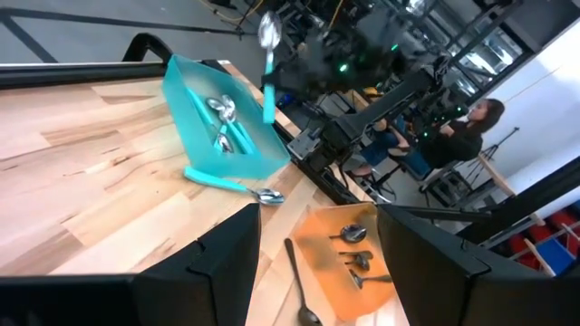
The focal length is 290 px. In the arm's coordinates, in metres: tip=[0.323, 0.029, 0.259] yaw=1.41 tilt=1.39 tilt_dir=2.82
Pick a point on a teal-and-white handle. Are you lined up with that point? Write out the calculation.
Teal-and-white handle: at (268, 87)
Spot straight below the gripper: below the image
Offset right in the image ≈ 0.015 m
Offset up in the image ≈ 0.402 m
Image right, in the arm's axes = (cos(yaw), sin(yaw)) = (cos(1.41), sin(1.41)) = (0.160, 0.987)
Image up, in the arm's axes = (-sin(yaw), cos(yaw)) = (-0.987, 0.160)
Move = offset right × image right + offset up × image up = 0.015 × (0.160, 0.987) + 0.402 × (-0.987, 0.160) = (-0.394, 0.079) m
Target = tip + move = (0.323, 0.029) + (-0.394, 0.079) = (-0.071, 0.108) m
Distance to move = √((-0.394)² + 0.079²) = 0.402 m
Lined up (within 0.02 m)? 0.402 ≥ 0.02, so no
